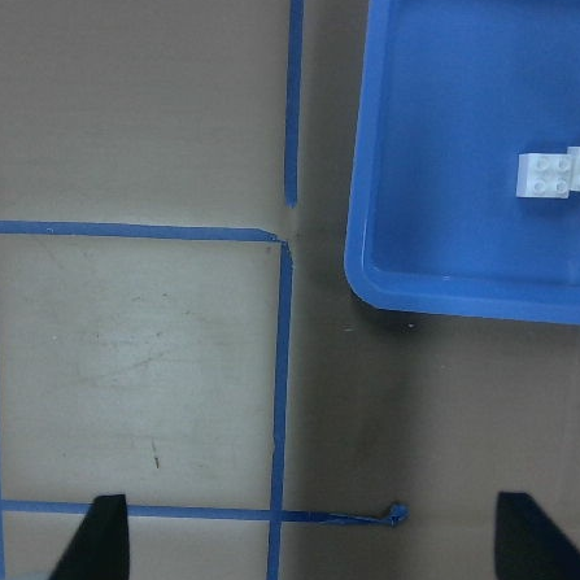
Straight-line distance, gripper fingertips to the tray at (491, 66)? Use centimeters.
Answer: I estimate 39.2 centimeters.
Give me the in-plane correction for aiming the gripper at the block at (543, 171). Use centimeters.
Answer: Go 18.9 centimeters to the right and 10.9 centimeters up.
Give the along-axis distance from the fingertip plane to the block at (543, 171). Use centimeters.
Answer: Around 29.2 centimeters forward.
